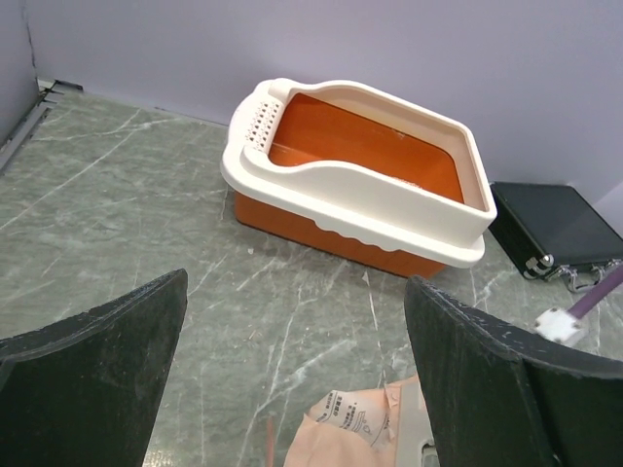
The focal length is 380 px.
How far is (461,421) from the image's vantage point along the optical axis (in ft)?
0.30

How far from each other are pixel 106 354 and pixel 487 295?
2.150 ft

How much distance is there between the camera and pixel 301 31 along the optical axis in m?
0.60

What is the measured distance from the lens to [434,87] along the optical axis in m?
0.68

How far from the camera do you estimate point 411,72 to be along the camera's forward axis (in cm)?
66.0

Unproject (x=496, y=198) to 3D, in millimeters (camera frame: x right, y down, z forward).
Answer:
(367, -73, 745)

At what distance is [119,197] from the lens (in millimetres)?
519

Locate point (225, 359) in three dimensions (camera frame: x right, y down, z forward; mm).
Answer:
(-95, 139, 427)

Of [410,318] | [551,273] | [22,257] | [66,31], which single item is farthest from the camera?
[551,273]

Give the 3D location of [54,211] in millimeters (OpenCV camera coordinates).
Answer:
(-320, -31, 473)

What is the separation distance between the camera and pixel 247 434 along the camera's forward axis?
385 millimetres

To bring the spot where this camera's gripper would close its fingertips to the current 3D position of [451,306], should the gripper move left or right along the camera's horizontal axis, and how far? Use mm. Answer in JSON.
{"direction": "right", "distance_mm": 45}

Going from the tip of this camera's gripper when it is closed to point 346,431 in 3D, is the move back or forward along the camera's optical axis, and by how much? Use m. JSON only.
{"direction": "forward", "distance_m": 0.147}

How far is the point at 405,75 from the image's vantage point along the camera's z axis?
662 millimetres

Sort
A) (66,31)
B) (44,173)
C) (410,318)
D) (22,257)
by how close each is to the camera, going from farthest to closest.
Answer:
(66,31)
(44,173)
(22,257)
(410,318)

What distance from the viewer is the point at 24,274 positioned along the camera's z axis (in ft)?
1.35

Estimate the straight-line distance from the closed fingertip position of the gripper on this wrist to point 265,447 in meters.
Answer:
0.31

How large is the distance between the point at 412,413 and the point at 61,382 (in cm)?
32.1

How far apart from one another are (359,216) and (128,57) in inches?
18.33

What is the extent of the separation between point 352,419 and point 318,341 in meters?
0.14

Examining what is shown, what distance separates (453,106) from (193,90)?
1.564 ft

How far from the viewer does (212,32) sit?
0.59 meters

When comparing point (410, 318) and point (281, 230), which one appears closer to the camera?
point (410, 318)

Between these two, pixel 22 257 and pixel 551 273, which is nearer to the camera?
pixel 22 257

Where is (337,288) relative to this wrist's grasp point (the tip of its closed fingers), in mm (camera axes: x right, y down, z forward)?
(44, 57, 395)

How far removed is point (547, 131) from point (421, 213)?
1.579 feet

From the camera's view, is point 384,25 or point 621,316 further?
point 621,316
